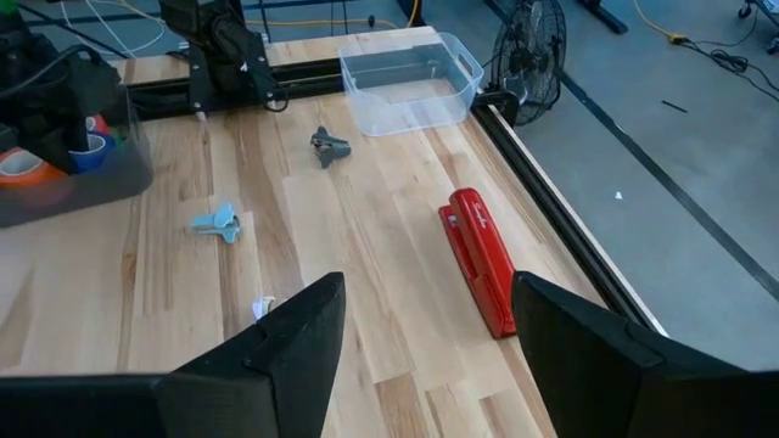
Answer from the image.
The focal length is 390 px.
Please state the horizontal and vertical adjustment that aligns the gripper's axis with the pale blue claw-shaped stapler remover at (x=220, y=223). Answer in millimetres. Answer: 214mm to the left; 107mm down
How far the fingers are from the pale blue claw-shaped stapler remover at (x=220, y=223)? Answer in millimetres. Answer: 404mm
